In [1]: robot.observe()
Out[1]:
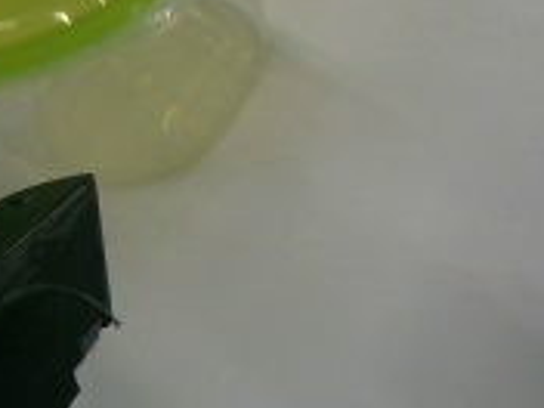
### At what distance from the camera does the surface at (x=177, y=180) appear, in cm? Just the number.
18.1

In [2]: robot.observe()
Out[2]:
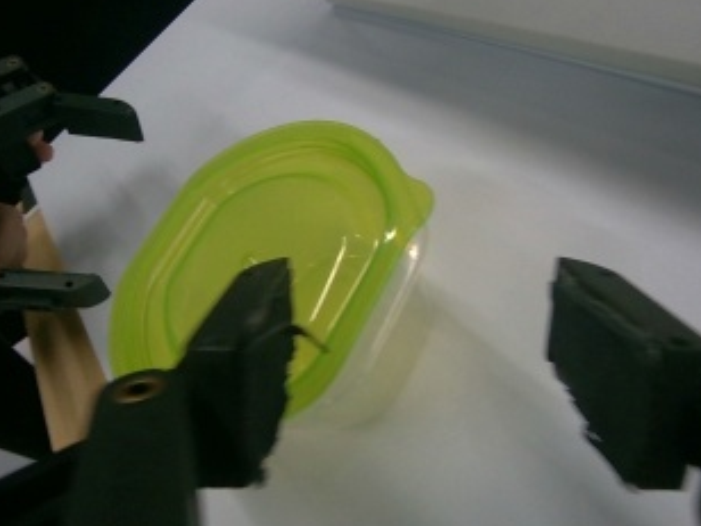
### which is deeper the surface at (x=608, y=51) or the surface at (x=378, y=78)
surface at (x=378, y=78)

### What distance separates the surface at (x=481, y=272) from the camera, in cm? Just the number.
17.9

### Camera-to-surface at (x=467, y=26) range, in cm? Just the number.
23.4

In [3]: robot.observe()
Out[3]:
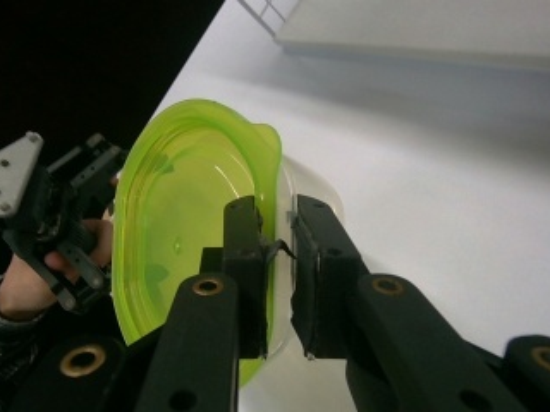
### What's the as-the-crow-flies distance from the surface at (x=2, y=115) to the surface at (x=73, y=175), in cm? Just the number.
89.9

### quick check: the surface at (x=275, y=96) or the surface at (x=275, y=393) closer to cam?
surface at (x=275, y=393)

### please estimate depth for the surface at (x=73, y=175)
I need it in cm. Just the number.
28.8

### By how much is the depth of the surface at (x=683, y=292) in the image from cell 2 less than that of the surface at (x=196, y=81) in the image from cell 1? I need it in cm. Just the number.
5.8

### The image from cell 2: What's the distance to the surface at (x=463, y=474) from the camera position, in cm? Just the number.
14.8

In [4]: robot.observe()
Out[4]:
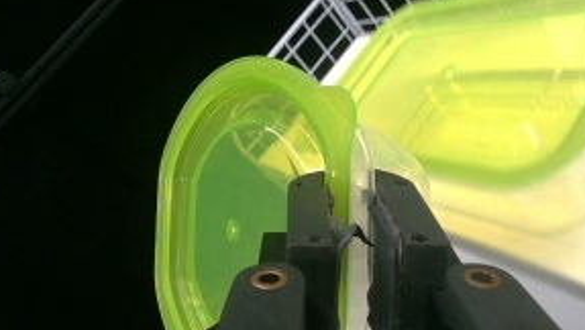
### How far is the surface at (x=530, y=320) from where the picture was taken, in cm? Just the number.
5.9

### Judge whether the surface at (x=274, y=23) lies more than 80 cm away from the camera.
yes

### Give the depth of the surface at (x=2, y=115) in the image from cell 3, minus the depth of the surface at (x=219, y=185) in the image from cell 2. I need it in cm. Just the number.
75.3

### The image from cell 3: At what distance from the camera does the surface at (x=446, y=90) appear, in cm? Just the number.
21.7

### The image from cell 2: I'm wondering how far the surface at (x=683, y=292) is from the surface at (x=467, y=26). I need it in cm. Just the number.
16.0

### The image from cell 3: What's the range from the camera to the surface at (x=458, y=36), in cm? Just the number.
20.9

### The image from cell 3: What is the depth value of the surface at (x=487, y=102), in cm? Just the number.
19.9

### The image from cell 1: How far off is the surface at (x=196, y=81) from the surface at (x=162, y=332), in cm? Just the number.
7.5

